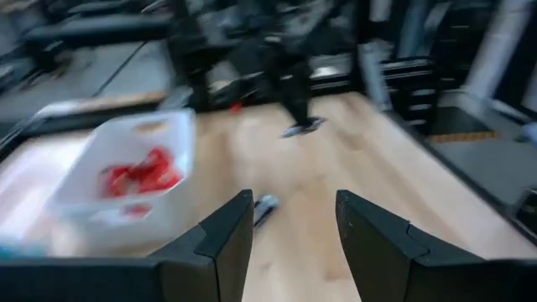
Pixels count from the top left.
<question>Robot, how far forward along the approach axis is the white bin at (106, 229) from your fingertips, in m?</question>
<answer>Looks like 0.148 meters.</answer>
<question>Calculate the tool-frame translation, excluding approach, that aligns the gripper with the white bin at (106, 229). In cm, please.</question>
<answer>You'd move 18.7 centimeters to the left and 12.1 centimeters down.</answer>
